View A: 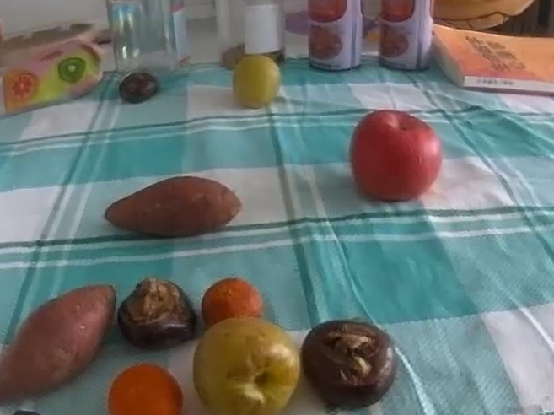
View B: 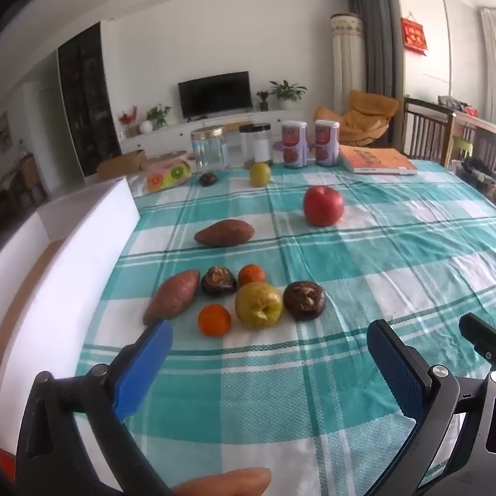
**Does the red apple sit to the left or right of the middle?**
right

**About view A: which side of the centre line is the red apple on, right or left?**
right

